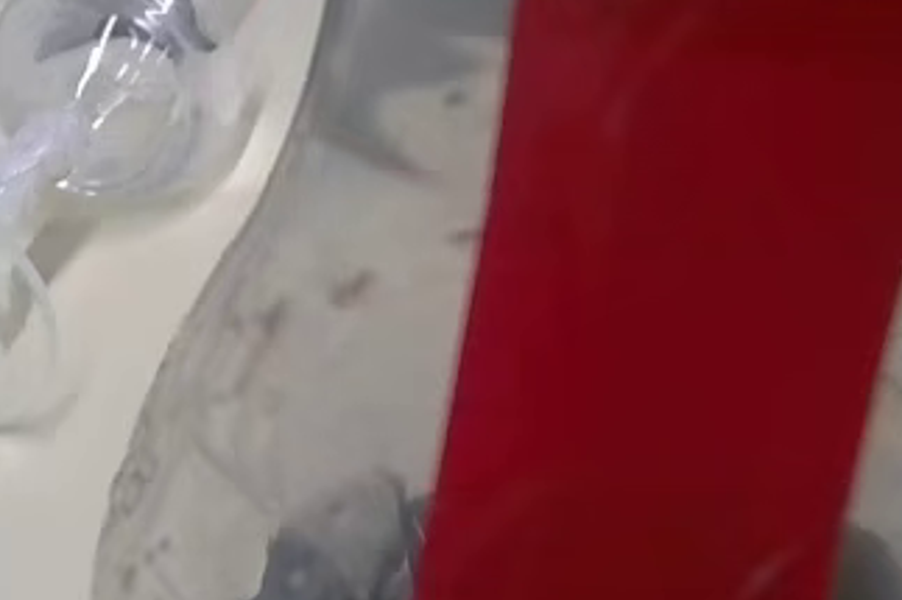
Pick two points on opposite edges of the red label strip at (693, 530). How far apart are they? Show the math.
Real size ≈ 4.0 cm
Endpoints: (439, 482), (834, 557)
Size in the image = sqrt((834 - 439)^2 + (557 - 482)^2) = 402 px
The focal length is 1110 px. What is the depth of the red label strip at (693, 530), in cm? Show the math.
Depth = focal length * real size / size in the image = 1110 * 4.0 / 402 = 11.0 cm
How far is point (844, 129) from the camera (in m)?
0.113
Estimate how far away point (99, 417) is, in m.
0.267
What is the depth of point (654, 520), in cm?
10.1
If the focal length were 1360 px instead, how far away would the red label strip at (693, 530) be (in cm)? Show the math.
Depth = focal length * real size / size in the image = 1360 * 4.0 / 402 = 13.5 cm
